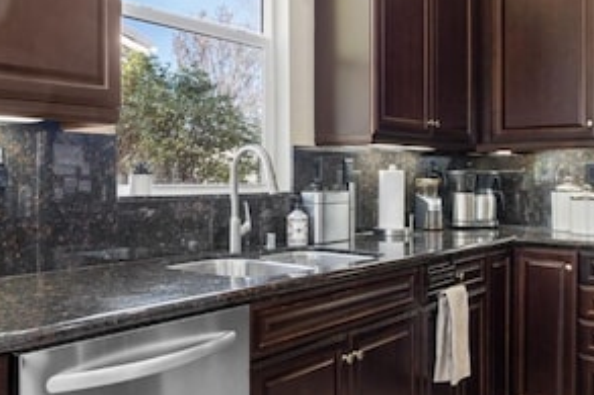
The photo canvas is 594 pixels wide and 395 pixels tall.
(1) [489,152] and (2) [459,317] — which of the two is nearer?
(2) [459,317]

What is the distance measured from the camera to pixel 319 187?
10.0 feet

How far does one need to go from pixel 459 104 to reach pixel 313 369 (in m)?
2.07

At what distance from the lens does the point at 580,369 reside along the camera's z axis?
308cm

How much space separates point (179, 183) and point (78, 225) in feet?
1.82

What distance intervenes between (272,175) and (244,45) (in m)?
0.72

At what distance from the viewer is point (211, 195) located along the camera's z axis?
254cm

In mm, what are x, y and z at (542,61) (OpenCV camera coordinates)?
(1367, -762, 3527)

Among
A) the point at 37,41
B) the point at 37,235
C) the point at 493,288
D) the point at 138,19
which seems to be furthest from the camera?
the point at 493,288

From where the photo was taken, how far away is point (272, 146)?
9.70 feet

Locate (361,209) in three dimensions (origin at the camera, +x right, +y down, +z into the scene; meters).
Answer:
(0.34, 0.06, 3.37)

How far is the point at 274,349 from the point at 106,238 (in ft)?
2.35

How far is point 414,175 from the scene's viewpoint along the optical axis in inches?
148

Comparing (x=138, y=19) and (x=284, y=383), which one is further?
(x=138, y=19)

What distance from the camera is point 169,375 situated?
5.05 ft

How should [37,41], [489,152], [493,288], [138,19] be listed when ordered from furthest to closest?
1. [489,152]
2. [493,288]
3. [138,19]
4. [37,41]

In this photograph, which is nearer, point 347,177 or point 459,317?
point 459,317

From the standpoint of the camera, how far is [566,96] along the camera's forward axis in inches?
136

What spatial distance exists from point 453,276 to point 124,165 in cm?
147

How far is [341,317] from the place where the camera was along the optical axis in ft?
6.97

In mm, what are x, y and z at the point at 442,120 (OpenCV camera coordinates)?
(784, -418, 3403)

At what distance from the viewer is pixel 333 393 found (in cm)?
210

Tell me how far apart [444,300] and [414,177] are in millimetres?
1216
